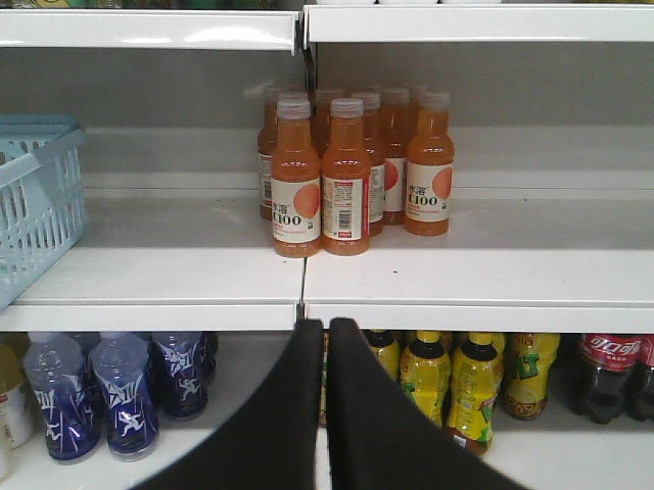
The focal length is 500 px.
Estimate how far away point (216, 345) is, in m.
0.930
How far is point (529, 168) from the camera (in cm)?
85.7
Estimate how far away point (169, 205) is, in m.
0.830
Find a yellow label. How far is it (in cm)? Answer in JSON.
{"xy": [475, 382], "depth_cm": 67.2}
